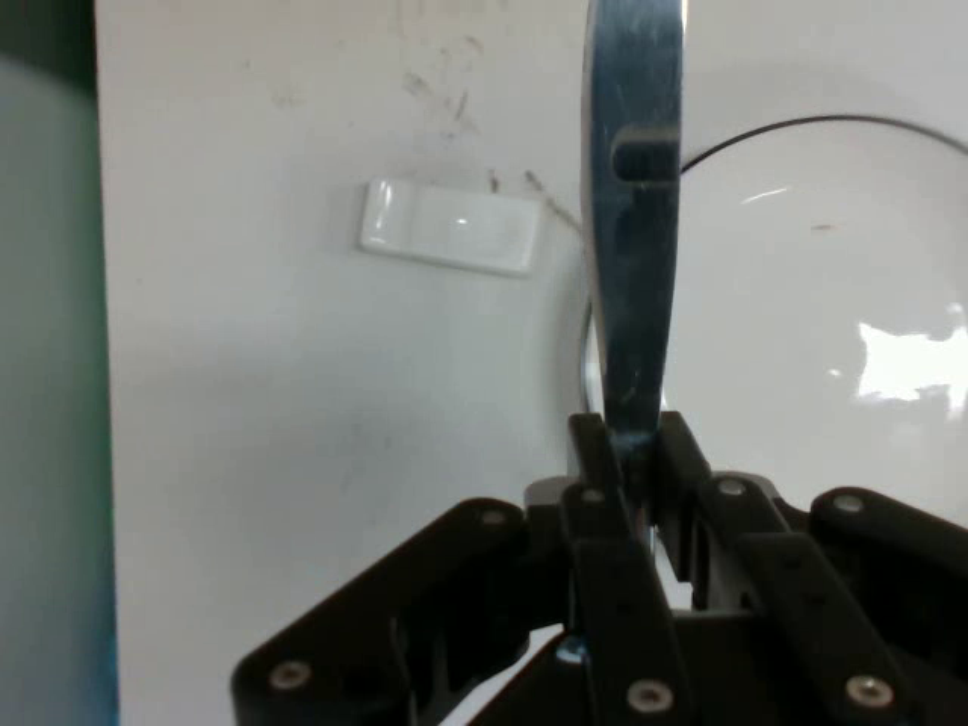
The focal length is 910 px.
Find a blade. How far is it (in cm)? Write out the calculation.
Pixel: (632, 52)
Endpoints: (585, 226), (676, 229)
Size in the image = sqrt((676 - 585)^2 + (229 - 226)^2) = 91 px
Real size ≈ 1.7 cm
Distance = focal length * real size / size in the image = 910 * 1.7 / 91 = 17.0 cm
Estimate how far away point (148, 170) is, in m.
0.408
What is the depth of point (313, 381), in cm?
40.1
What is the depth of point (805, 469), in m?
0.383
